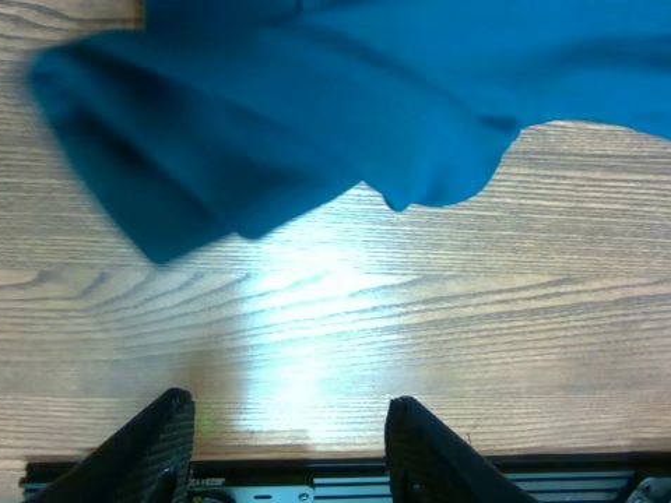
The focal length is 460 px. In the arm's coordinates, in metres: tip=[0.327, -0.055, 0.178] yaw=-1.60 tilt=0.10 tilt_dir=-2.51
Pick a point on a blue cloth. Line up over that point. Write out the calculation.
Blue cloth: pixel (228, 113)
Where the gripper would land: (272, 142)
Error right in the image ≈ -0.024 m
Error up in the image ≈ 0.016 m
Image right, in the arm's axes = (cos(yaw), sin(yaw)) = (cos(-1.60), sin(-1.60)) = (-0.029, -1.000)
Image up, in the arm's axes = (-sin(yaw), cos(yaw)) = (1.000, -0.029)
Move = error right · image right + error up · image up = -0.024 · (-0.029, -1.000) + 0.016 · (1.000, -0.029) = (0.017, 0.024) m
New position = tip + move = (0.327, -0.055) + (0.017, 0.024) = (0.344, -0.031) m
Length of the move = √(0.017² + 0.024²) = 0.029 m
Already lined up (within 0.02 m)? 0.029 ≥ 0.02, so no
